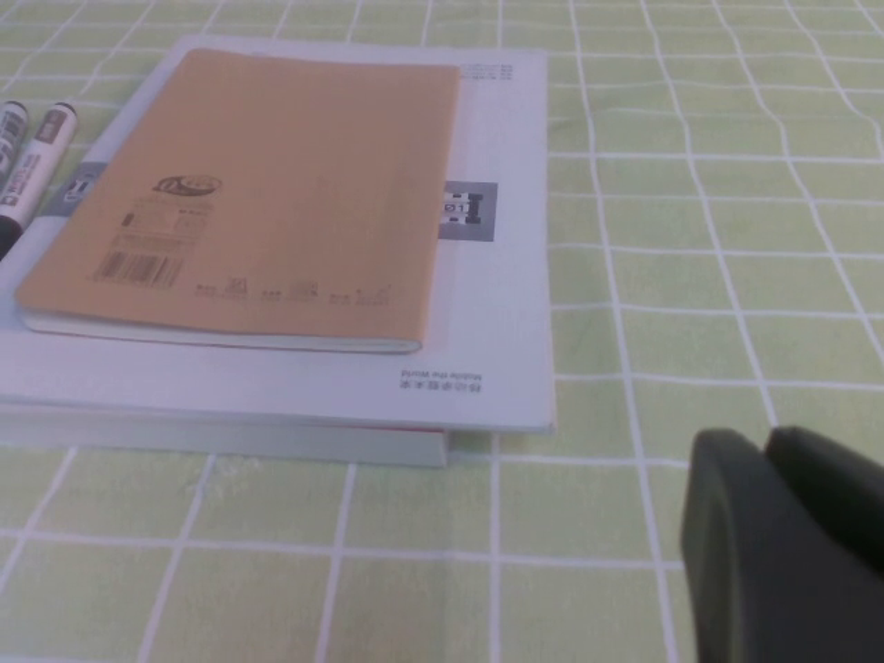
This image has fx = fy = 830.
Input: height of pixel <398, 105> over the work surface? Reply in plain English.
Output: Relative to the work surface, the height of pixel <398, 105> is 0.029 m.
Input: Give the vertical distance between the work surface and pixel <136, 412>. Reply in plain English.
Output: Pixel <136, 412> is 0.018 m above the work surface.
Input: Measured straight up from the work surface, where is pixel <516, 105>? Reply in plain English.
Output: Pixel <516, 105> is 0.021 m above the work surface.
